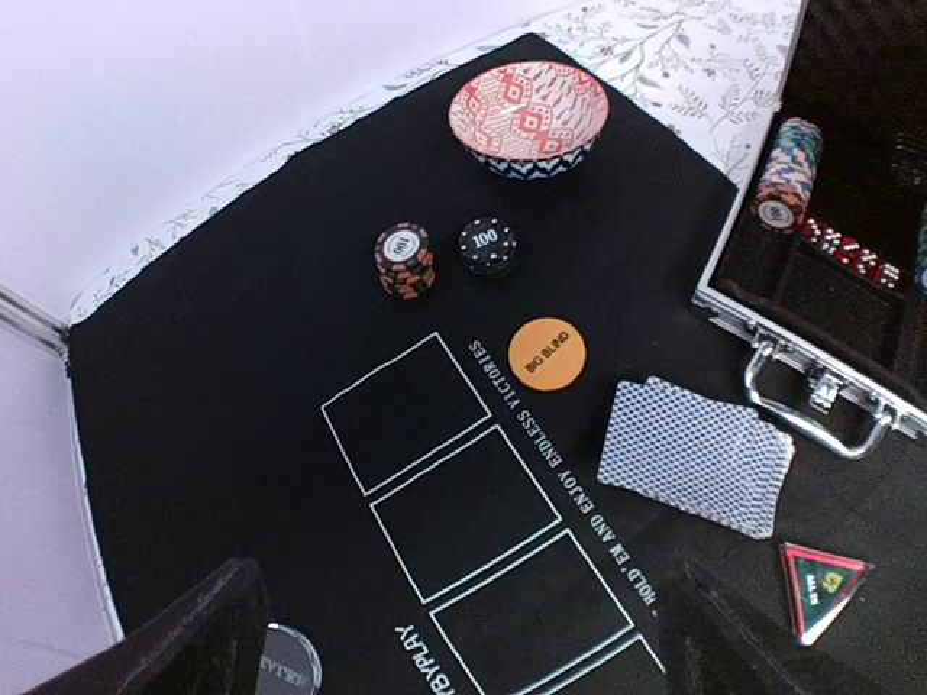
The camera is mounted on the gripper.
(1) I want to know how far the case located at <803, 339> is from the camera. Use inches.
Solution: 9.7 inches.
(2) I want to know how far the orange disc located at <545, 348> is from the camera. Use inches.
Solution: 12.2 inches.
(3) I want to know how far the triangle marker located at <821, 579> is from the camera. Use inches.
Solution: 8.4 inches.
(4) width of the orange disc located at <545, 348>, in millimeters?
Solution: 49 millimeters.
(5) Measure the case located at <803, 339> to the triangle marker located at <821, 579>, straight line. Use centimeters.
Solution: 14.6 centimeters.
